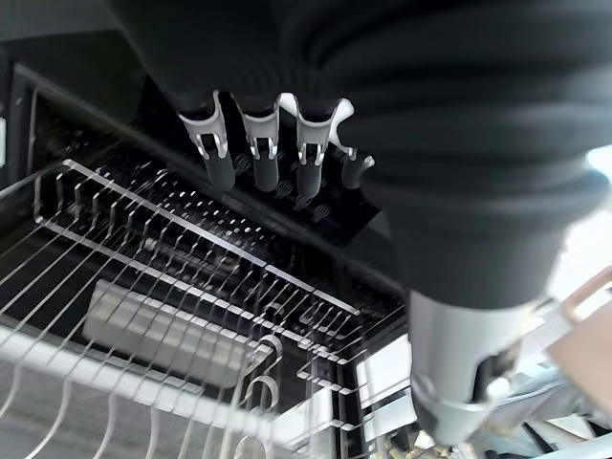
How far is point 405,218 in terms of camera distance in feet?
0.21

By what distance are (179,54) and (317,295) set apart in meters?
0.42

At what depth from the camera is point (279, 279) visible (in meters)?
0.46

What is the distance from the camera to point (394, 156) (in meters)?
0.06

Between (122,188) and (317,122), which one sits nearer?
(317,122)

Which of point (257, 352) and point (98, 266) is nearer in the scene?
point (98, 266)

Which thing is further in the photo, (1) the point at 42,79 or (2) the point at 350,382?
(2) the point at 350,382

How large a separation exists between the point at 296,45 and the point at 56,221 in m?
0.46

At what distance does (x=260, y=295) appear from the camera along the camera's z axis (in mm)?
466

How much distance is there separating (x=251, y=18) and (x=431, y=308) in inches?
2.92

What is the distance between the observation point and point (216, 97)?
0.388 feet

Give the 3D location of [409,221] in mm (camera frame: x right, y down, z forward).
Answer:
(21, -5, 65)

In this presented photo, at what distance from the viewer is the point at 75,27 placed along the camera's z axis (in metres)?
0.25

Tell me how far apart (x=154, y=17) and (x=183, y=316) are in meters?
0.47

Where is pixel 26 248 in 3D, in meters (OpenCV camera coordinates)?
(-0.353, 0.004, 0.370)

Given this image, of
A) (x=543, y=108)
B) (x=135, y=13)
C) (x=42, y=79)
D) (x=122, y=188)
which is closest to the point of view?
(x=543, y=108)

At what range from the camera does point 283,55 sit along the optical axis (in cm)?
6.6

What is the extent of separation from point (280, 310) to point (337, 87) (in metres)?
0.44

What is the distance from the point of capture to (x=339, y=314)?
491 mm

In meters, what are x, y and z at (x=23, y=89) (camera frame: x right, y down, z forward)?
(-0.278, -0.151, 0.287)

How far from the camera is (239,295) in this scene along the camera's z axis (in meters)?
0.47

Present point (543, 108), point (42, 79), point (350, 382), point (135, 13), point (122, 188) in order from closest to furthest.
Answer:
point (543, 108) → point (135, 13) → point (42, 79) → point (122, 188) → point (350, 382)

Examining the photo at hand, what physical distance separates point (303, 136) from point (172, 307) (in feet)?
1.35
